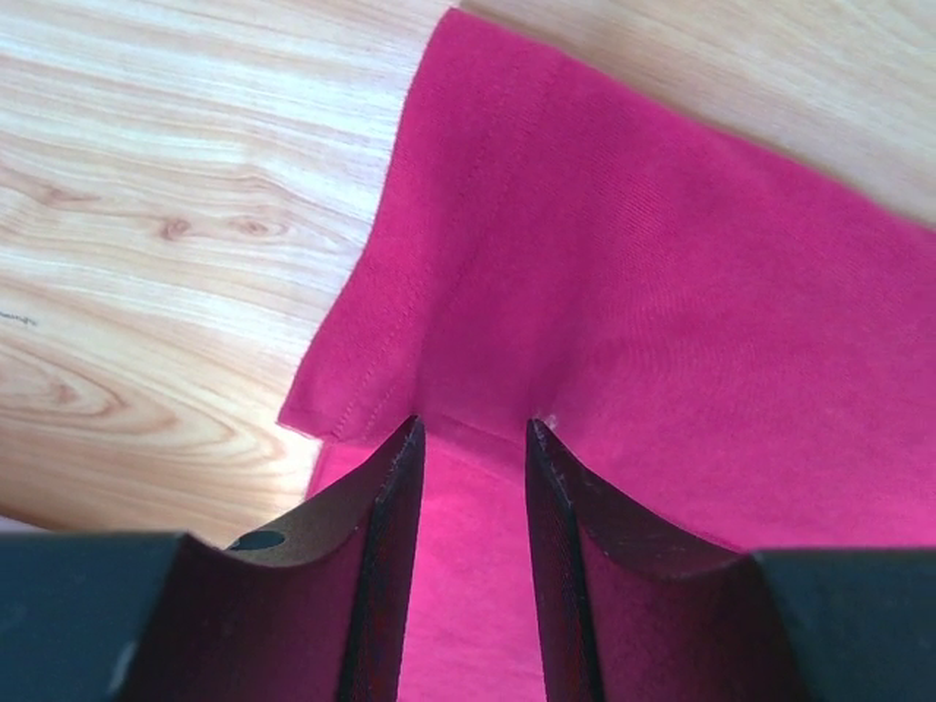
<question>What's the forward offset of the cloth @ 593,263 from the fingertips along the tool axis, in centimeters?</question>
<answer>Around 1.9cm.</answer>
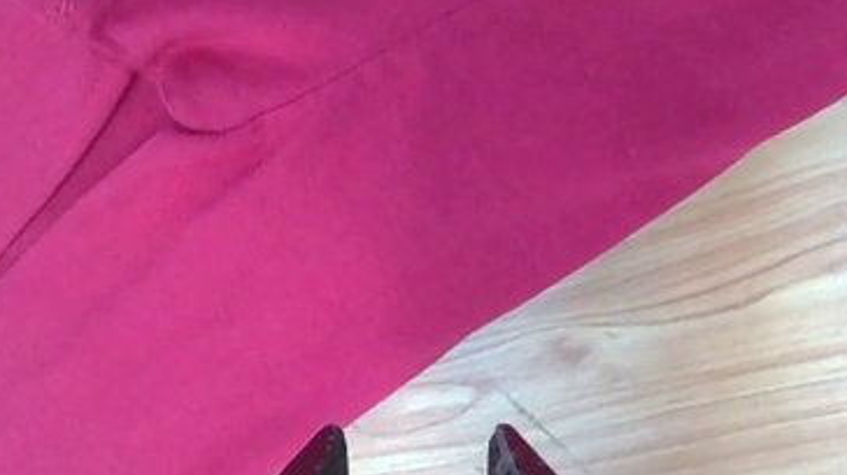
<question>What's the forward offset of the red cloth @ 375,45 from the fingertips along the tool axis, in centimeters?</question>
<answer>Around 12.3cm.</answer>
